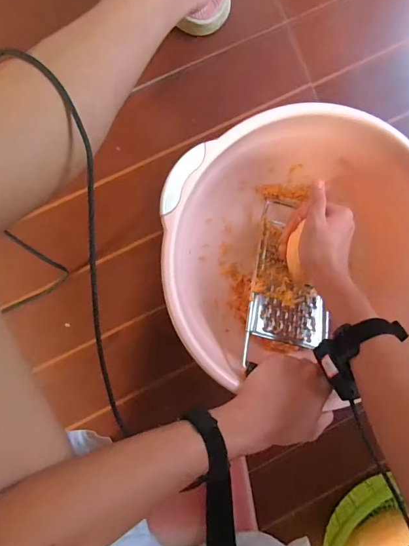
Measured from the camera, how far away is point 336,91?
0.609 metres

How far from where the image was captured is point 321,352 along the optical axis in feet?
1.488

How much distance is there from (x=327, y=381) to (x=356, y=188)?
0.936 ft

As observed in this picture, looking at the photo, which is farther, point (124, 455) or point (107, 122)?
point (107, 122)

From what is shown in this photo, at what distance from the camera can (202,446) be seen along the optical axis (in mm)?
357

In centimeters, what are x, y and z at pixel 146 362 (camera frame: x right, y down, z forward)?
(-8.5, 13.3, 57.4)

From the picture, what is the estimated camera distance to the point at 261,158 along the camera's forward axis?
55.0 centimetres

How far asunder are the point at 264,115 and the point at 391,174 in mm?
195

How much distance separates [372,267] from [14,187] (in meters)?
0.486

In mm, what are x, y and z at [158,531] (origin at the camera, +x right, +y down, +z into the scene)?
(-50, 286, 429)

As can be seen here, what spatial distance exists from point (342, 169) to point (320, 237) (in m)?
0.154

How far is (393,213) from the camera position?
1.731 ft

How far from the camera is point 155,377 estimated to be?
57.9 cm

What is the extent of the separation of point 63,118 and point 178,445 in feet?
1.014

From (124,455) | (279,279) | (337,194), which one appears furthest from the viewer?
(337,194)

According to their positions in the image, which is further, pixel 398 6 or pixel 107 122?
pixel 398 6

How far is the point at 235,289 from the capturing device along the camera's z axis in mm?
578

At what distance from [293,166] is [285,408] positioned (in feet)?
1.135

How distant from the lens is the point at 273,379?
1.407 feet

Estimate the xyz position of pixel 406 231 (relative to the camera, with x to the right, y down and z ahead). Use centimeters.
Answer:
(27.4, -5.6, 51.7)

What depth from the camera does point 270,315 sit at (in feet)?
1.653

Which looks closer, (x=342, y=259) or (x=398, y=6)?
(x=342, y=259)

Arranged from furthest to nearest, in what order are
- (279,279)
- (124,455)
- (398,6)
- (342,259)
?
(398,6) > (279,279) > (342,259) > (124,455)
